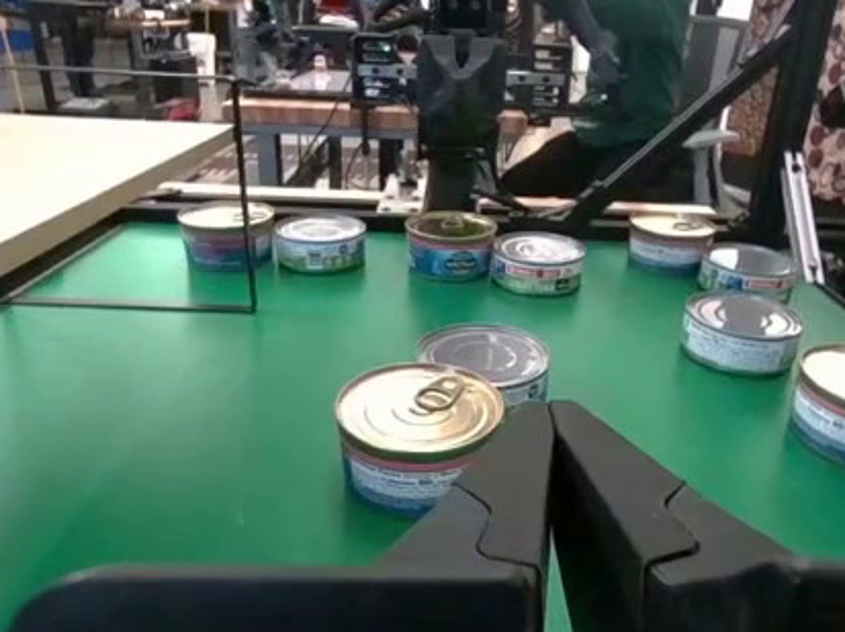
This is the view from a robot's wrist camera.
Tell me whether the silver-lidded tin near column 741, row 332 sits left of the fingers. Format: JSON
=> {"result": false}
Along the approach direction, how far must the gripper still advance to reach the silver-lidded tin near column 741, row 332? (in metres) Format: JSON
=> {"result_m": 0.328}
